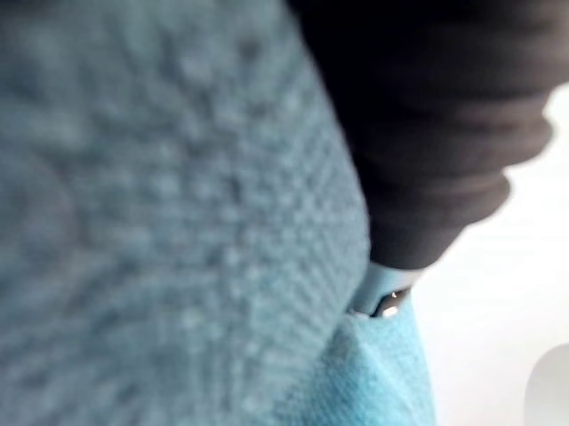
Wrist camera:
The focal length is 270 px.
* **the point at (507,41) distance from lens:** 0.065 m.
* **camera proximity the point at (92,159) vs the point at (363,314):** The point at (92,159).
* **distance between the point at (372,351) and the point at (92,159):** 0.071 m.
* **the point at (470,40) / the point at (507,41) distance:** 0.009 m.
